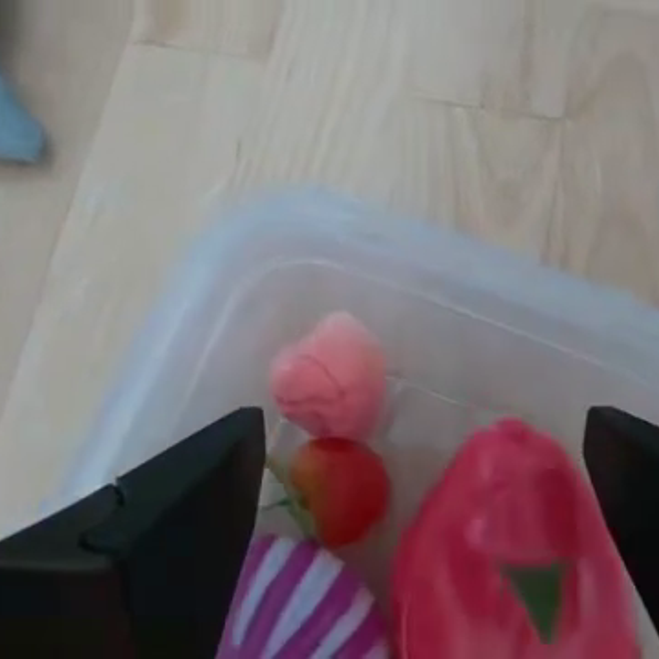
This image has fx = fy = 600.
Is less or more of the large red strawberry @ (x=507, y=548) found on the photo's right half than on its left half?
more
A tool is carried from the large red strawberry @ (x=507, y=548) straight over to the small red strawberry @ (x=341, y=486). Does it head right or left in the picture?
left
